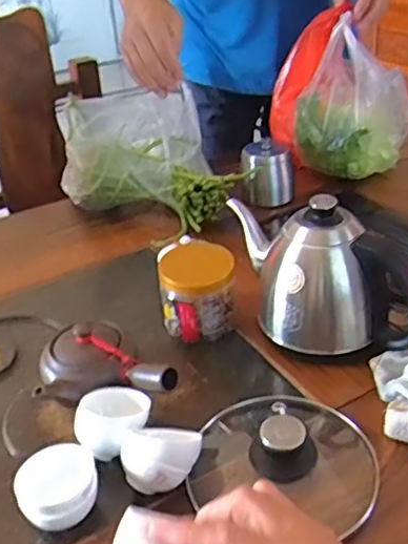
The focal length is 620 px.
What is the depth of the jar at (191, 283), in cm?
72.0
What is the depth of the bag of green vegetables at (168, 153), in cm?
96.8
